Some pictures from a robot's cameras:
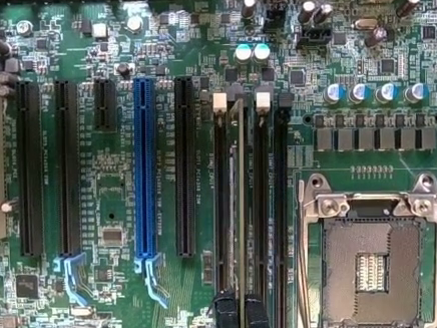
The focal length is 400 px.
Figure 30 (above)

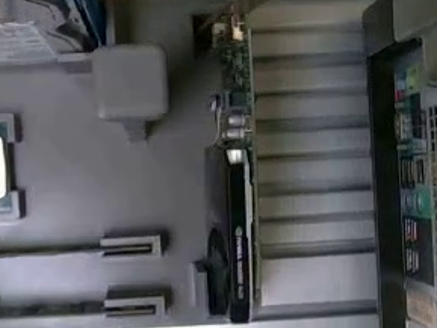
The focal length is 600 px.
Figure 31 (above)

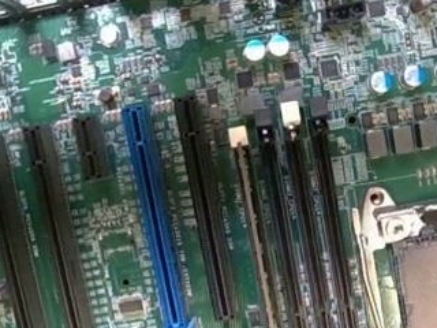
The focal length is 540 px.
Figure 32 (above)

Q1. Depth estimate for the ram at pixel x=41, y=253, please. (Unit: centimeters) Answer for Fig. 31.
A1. 34.3 cm

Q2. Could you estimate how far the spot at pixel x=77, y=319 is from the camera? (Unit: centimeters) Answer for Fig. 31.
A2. 35.3 cm

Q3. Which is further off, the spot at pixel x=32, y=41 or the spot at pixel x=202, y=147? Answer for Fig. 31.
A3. The spot at pixel x=202, y=147

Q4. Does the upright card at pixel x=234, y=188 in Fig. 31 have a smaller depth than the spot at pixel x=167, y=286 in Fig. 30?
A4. No

